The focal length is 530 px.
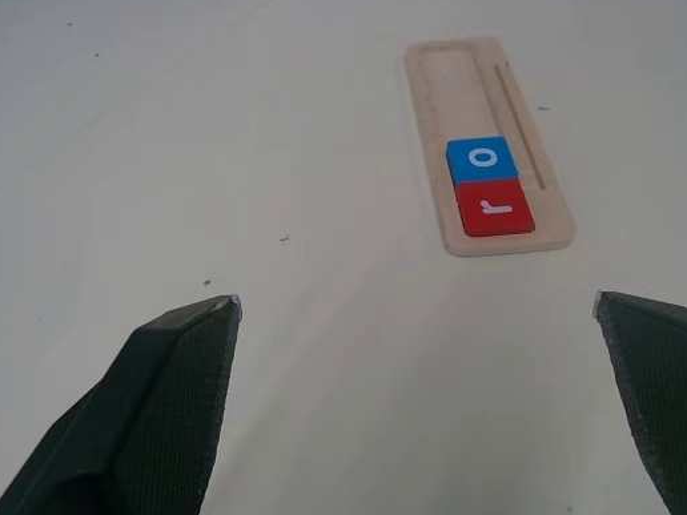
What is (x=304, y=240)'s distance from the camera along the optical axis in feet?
0.828

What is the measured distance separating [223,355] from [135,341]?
20 mm

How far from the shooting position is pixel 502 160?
0.259 metres

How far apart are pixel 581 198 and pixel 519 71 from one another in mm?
107

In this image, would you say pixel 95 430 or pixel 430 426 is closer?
pixel 95 430

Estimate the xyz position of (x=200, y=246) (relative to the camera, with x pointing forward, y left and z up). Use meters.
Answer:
(0.256, 0.068, 0.005)

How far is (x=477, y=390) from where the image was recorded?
0.195m

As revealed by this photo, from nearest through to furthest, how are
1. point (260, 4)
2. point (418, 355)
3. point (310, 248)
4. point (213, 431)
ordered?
point (213, 431) → point (418, 355) → point (310, 248) → point (260, 4)

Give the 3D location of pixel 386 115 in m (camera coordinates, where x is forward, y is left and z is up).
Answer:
(0.302, -0.025, 0.082)

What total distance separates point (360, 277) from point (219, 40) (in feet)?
0.743

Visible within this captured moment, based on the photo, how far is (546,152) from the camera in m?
0.273

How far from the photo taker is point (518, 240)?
0.778 ft

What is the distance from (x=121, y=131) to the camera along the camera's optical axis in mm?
317

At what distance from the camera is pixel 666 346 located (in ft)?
0.254

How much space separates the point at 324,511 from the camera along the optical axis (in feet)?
0.562

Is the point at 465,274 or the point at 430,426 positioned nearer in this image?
the point at 430,426

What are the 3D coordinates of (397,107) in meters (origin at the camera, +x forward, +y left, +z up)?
(0.305, -0.032, 0.088)

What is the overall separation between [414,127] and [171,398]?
24.8cm

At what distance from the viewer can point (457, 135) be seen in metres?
0.287

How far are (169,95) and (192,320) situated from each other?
0.939 feet

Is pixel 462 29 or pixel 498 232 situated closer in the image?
pixel 498 232

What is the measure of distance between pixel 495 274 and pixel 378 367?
69 millimetres

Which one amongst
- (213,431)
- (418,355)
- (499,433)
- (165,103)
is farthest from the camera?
(165,103)
